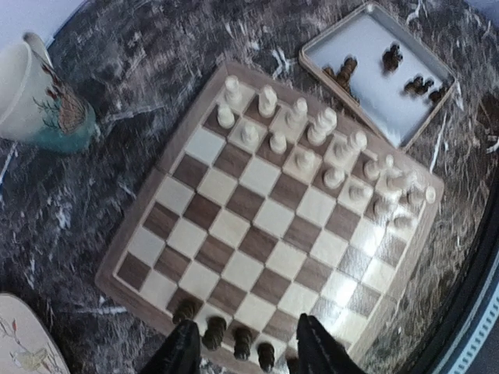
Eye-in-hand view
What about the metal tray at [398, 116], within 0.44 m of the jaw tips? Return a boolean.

True

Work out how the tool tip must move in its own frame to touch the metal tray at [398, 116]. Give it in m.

Measured from the fingertips in the end effector's frame, the metal tray at [398, 116] lies 0.185 m to the right, 0.053 m up and 0.230 m forward.

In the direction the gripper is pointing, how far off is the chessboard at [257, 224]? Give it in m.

0.150 m ahead.

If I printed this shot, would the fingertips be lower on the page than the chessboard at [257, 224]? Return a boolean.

True.

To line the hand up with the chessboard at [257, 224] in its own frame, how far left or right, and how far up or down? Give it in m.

Go 0.010 m to the right and 0.044 m down.

